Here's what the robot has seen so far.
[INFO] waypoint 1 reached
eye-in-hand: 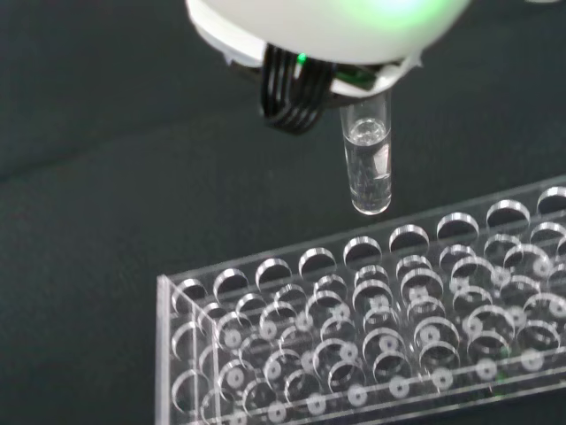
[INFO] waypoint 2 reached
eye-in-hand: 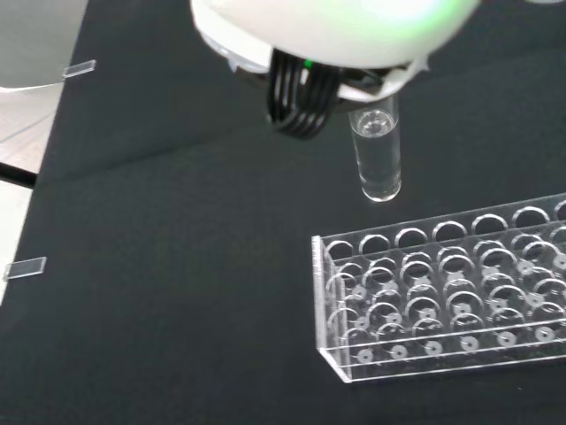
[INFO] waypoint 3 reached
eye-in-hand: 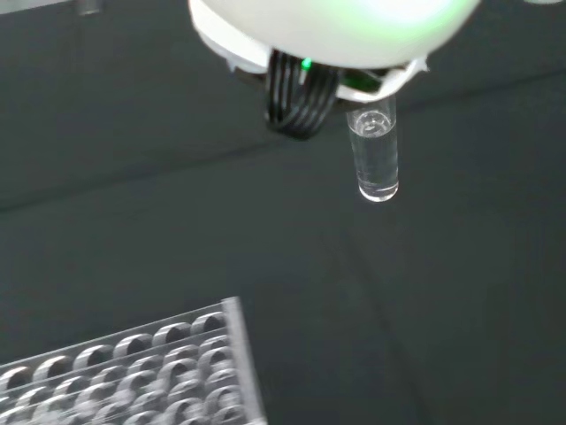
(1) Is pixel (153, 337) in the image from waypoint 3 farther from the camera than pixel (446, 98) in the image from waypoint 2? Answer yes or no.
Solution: No
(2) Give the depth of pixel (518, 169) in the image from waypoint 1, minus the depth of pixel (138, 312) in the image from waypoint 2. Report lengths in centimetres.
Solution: -11.5 centimeters
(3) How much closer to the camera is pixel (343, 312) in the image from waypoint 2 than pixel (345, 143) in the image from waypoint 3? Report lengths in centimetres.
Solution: 14.2 centimeters
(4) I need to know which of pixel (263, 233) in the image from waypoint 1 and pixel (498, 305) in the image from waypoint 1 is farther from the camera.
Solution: Pixel (263, 233) in the image from waypoint 1
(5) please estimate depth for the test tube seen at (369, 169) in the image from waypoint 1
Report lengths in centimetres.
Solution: Roughly 31.3 centimeters
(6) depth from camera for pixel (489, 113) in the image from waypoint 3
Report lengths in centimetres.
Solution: Roughly 55.6 centimeters
